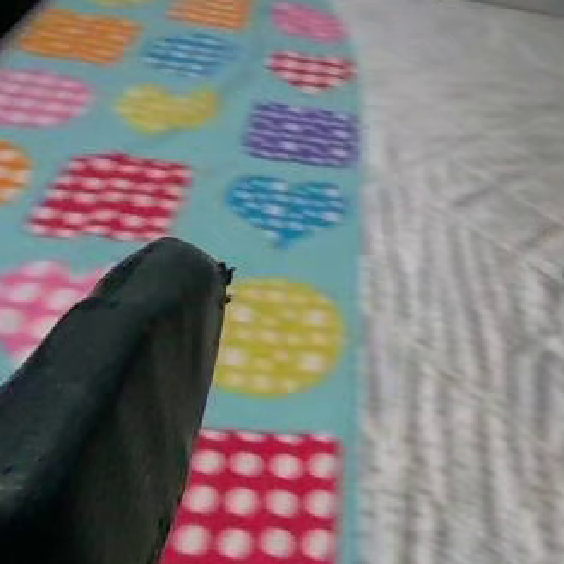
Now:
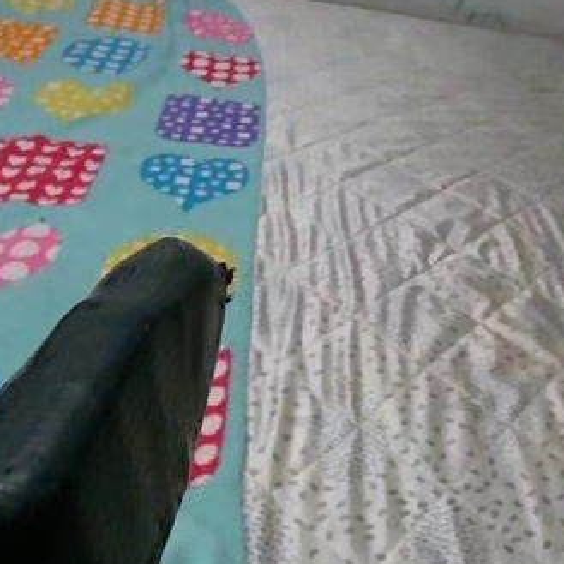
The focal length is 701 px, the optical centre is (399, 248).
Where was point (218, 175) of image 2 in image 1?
[314, 203]
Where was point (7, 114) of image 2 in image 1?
[85, 126]
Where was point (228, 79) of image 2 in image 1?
[320, 84]
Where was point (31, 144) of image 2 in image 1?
[110, 164]
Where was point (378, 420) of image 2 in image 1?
[516, 541]
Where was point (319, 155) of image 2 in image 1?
[424, 177]
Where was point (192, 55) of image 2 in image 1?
[280, 55]
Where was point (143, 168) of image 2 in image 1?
[230, 194]
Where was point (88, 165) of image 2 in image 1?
[171, 190]
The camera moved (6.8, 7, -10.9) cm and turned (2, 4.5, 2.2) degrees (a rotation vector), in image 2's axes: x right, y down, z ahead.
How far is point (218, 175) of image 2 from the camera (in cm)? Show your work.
Same point in image 1: (314, 203)
Lens distortion: small
Corrected for the turn = (314, 203) rotated by (-2, -4.5, -2.2) degrees = (256, 232)
Parallax in y = 232 − 175 = 57 px
Pixels from centre = 232 − 248 = -16 px
Depth = (focal length × move down − pixels from centre × move ahead) / parallax = (701 × 7 − (-16) × (-10.9)) / 57 = (4907 − 174.4) / 57 = 4732.6 / 57 = 83.0 cm
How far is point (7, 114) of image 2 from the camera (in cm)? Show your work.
Same point in image 1: (85, 126)
Lens distortion: small
Corrected for the turn = (85, 126) rotated by (-2, -4.5, -2.2) degrees = (14, 160)
Parallax in y = 160 − 114 = 46 px
Pixels from centre = 160 − 248 = -88 px
Depth = (focal length × move down − pixels from centre × move ahead) / parallax = (701 × 7 − (-88) × (-10.9)) / 46 = (4907 − 959.2) / 46 = 3947.8 / 46 = 85.8 cm
